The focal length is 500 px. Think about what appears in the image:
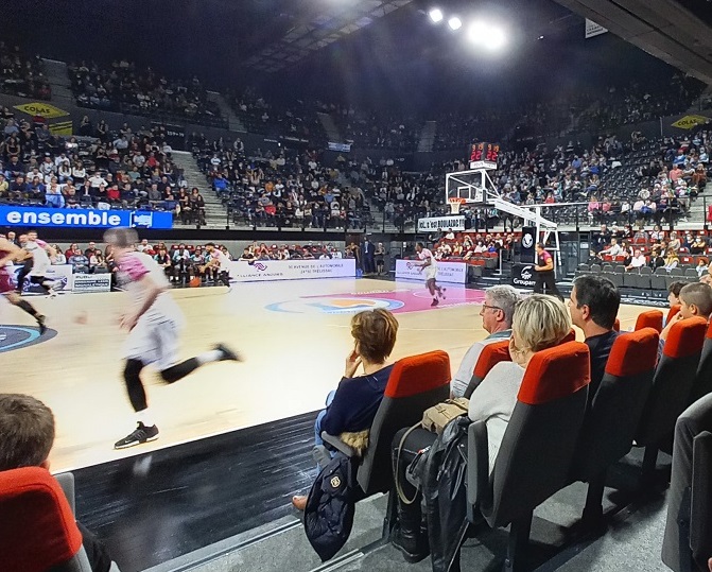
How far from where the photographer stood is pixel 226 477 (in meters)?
2.90

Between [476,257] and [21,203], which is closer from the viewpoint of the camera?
[21,203]

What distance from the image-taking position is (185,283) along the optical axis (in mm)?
15453

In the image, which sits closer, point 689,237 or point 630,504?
point 630,504

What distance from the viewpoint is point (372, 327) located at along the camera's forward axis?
87.7 inches

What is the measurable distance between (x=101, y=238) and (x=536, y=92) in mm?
20484

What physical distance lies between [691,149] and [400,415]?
1939 cm

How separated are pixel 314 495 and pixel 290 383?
117 inches

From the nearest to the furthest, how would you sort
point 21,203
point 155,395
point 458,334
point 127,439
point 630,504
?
point 630,504, point 127,439, point 155,395, point 458,334, point 21,203

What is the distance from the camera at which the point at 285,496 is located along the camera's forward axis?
2664mm

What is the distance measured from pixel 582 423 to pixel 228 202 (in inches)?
721

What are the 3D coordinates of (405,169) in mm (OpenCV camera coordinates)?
(2698, -6316, 26969)

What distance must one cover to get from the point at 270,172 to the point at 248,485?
20.2 m

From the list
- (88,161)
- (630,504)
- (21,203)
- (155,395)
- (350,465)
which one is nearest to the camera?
(350,465)

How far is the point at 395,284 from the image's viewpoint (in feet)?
53.5

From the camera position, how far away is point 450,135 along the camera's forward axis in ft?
86.5

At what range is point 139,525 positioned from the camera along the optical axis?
238 centimetres

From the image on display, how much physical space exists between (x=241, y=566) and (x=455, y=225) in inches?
736

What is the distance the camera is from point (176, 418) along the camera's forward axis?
392 cm

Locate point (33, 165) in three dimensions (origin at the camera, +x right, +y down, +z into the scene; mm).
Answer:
(-9592, -3597, 14820)

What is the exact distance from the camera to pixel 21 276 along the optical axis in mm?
8477

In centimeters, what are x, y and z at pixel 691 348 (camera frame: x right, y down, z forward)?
(169, 32, 251)

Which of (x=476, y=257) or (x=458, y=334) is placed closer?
(x=458, y=334)
